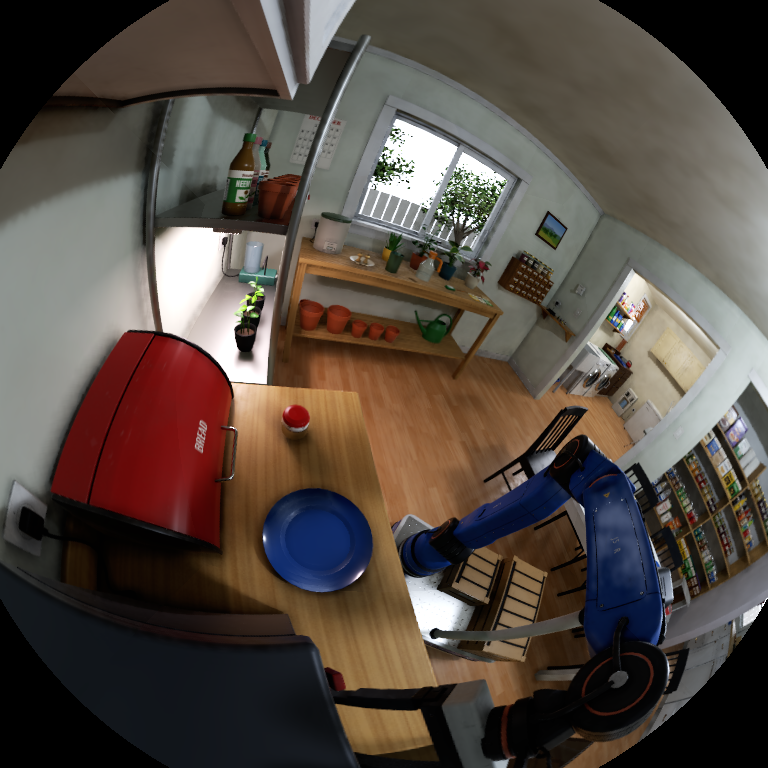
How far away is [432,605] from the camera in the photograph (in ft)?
2.883

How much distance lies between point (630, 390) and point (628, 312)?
199.3 centimetres

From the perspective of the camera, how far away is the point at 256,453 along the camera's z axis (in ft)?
1.681

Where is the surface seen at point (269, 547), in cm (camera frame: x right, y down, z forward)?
(-20.2, 28.8, 37.6)

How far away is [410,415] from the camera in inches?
82.72

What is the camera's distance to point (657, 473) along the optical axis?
147.5cm

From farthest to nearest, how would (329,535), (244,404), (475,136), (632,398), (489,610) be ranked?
(632,398), (475,136), (489,610), (244,404), (329,535)

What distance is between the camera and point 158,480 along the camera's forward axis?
10.39 inches

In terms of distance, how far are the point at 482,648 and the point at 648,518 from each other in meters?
3.486

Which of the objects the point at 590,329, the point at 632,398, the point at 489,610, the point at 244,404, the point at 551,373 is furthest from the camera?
the point at 632,398

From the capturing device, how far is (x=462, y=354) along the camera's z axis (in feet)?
8.472

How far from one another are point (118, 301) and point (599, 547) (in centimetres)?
91.5

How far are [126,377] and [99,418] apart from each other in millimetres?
94

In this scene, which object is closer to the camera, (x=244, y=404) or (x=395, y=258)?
(x=244, y=404)

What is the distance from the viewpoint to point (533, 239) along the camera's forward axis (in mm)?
2210

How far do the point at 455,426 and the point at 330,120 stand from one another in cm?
218.5

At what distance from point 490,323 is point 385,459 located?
4.983ft

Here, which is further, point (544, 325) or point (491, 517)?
point (544, 325)

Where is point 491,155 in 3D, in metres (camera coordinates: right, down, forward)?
(0.905, -1.923, 1.511)

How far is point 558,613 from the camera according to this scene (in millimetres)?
1113

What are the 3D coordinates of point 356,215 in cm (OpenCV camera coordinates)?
(-22.6, -138.4, 186.7)

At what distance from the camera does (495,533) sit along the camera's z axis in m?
0.630

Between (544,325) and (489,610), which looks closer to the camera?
(489,610)
